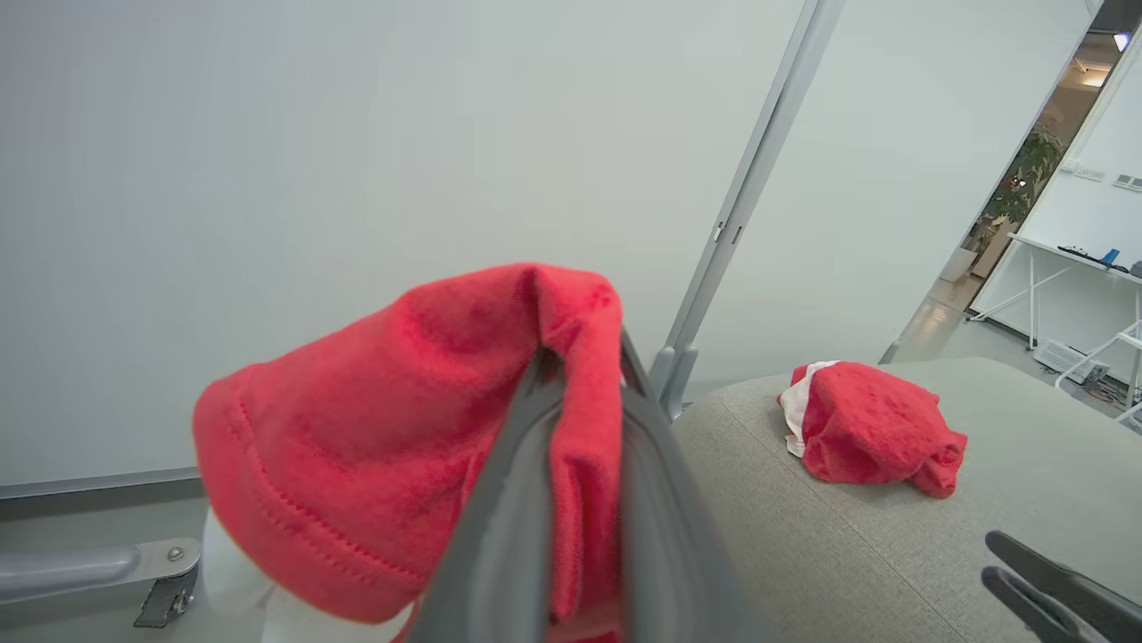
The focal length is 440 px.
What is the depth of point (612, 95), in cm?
55.1
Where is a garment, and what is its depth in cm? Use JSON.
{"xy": [866, 421], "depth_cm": 42.4}
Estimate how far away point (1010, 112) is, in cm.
100.2
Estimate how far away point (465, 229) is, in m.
0.55
